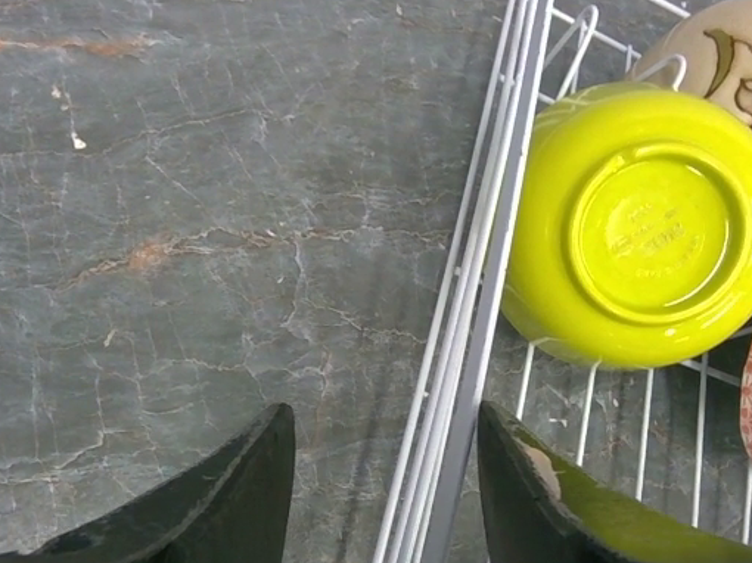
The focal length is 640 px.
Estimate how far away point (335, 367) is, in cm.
26.5
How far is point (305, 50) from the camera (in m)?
0.31
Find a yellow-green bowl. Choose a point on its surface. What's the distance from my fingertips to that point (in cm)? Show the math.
Where the fingertips would meet: pixel (383, 419), depth ≈ 14.9 cm
Yellow-green bowl: pixel (649, 227), depth ≈ 20.7 cm
Ahead = object depth − fingertip depth = 20.7 − 14.9 = 5.8 cm
Right of the fingertips ≈ 8.6 cm
Down from the fingertips ≈ -5.5 cm
Straight-line distance = √(ahead² + right² + down²) = √(5.8² + 8.6² + (-5.5)²) = 11.7 cm
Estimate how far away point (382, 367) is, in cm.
27.2
